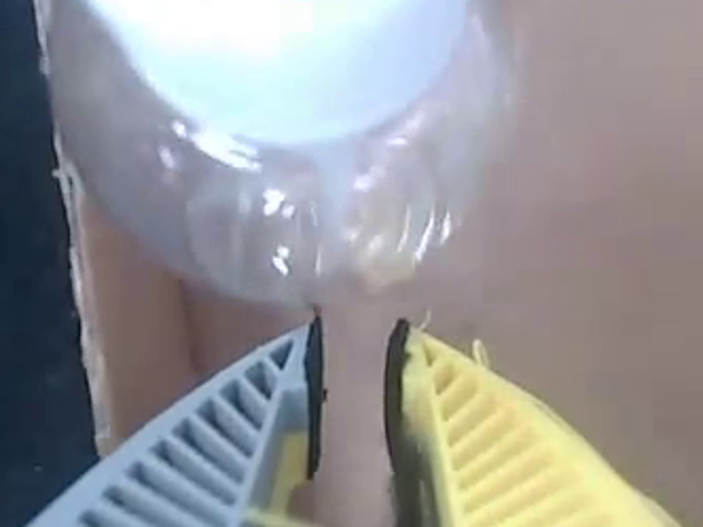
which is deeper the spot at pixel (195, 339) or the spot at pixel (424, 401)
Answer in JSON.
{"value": "spot at pixel (195, 339)"}
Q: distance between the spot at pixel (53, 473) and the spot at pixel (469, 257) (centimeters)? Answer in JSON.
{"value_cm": 7.9}
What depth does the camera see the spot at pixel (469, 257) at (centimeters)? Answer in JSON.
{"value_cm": 17.2}
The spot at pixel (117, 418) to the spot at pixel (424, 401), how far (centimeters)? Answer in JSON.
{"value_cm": 3.8}
